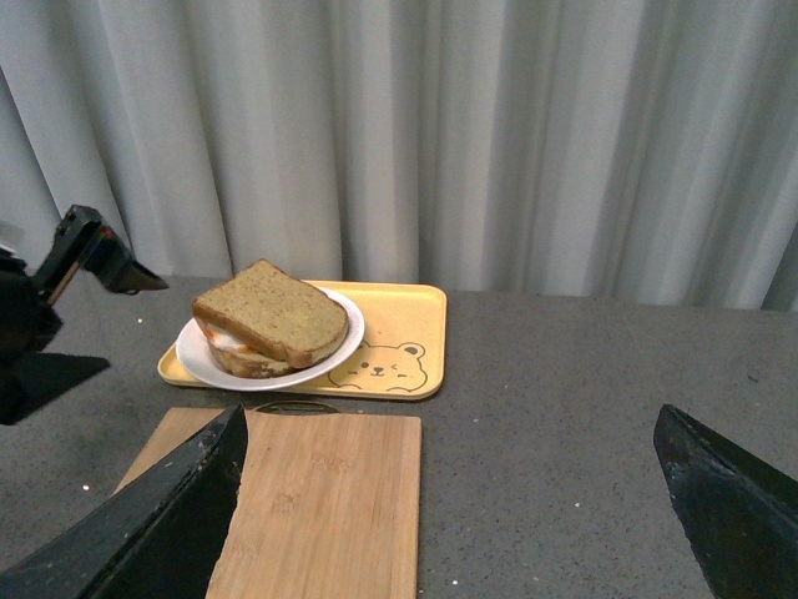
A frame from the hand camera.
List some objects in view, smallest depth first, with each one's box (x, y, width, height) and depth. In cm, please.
1. wooden cutting board: [118, 408, 303, 191], 37.9 cm
2. sandwich: [192, 260, 156, 118], 51.0 cm
3. white plate: [176, 288, 189, 103], 53.9 cm
4. yellow bear tray: [158, 281, 288, 120], 57.0 cm
5. gray curtain: [0, 0, 798, 309], 62.9 cm

